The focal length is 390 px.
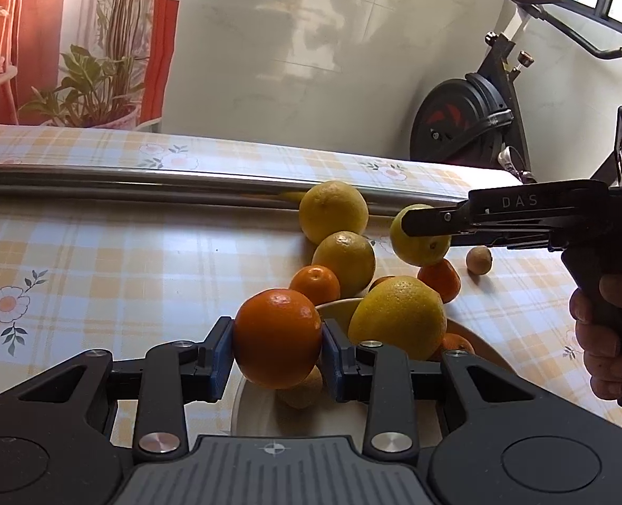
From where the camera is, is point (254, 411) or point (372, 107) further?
point (372, 107)

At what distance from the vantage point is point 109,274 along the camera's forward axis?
243 millimetres

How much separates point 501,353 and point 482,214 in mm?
146

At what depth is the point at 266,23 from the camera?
3.895 ft

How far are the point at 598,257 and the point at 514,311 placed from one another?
0.16m

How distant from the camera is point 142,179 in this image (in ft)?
0.97

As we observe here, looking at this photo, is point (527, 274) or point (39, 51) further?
point (39, 51)

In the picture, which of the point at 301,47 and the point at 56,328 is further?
the point at 301,47

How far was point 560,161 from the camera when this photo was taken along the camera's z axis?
1170 millimetres

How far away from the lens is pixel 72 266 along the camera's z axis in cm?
23.6

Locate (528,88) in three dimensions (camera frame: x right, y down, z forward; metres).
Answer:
(0.848, -0.609, 1.248)

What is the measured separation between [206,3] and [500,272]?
1.21 metres

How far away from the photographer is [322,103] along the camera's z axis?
4.805ft

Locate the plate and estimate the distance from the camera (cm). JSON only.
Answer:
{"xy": [251, 409], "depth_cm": 17.9}

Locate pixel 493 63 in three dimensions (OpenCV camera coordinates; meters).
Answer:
(0.626, -0.617, 1.112)

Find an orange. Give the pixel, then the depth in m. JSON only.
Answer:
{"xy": [277, 338], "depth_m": 0.131}

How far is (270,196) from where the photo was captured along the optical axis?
0.34 metres

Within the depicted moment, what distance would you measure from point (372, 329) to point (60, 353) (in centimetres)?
17.8

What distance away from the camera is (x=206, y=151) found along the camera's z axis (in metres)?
0.42
